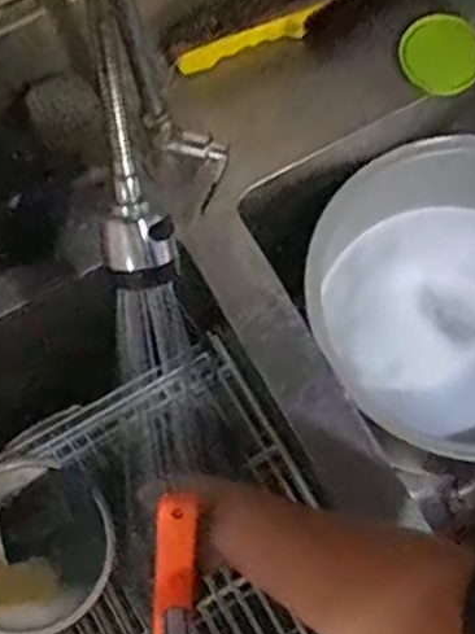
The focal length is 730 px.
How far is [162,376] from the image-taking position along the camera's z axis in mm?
829

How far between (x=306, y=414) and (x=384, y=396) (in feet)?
0.695

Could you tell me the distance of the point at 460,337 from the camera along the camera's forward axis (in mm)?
850

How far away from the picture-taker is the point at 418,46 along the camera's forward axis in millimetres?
786

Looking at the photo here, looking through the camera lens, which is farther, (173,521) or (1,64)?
(1,64)

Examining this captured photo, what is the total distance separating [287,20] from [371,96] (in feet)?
0.416

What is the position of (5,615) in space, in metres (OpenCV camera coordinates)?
(-0.221, 0.284, 0.671)

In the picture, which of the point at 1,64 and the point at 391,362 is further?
the point at 391,362

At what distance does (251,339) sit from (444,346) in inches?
11.57

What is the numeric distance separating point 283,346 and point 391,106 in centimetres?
32.0

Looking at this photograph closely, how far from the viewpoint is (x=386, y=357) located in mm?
846

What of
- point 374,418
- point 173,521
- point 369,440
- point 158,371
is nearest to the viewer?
point 173,521

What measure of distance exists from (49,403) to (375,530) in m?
0.446

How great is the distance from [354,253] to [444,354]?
15.7 centimetres

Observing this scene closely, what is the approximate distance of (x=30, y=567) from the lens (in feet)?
2.271

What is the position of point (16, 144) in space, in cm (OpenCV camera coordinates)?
(-19.3, -14.7, 69.3)

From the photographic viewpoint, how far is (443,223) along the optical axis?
87.1 cm

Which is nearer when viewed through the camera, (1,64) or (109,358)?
(1,64)

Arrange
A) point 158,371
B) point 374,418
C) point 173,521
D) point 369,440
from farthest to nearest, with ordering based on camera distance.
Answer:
point 158,371 > point 374,418 > point 369,440 > point 173,521

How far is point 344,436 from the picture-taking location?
63.7 cm

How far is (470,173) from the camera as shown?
0.860 meters

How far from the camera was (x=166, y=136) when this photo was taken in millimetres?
693

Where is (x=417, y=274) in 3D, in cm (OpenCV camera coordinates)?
(21.2, -4.7, 86.7)
